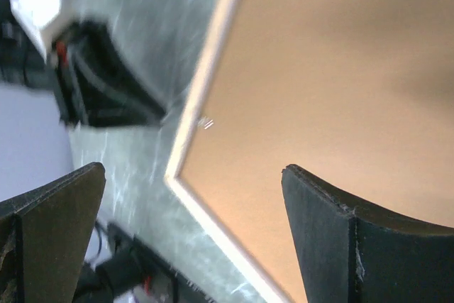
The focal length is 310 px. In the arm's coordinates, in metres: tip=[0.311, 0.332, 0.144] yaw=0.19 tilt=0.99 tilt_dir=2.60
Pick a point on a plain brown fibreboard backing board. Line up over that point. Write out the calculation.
Plain brown fibreboard backing board: pixel (355, 94)
Going straight down, the gripper lands at: (326, 124)
Offset right in the picture ≈ 0.018 m
Offset up in the picture ≈ 0.025 m
Picture right, in the arm's axes = (cos(yaw), sin(yaw)) = (cos(0.19), sin(0.19)) = (0.982, 0.189)
Picture up, in the arm's axes = (-sin(yaw), cos(yaw)) = (-0.189, 0.982)
Move = offset right × picture right + offset up × picture up = 0.018 × (0.982, 0.189) + 0.025 × (-0.189, 0.982) = (0.013, 0.028) m
Goal = tip + move = (0.311, 0.332) + (0.013, 0.028) = (0.324, 0.360) m
Length of the move = √(0.013² + 0.028²) = 0.031 m
Lined up to begin with (within 0.02 m)? 0.031 ≥ 0.02, so no
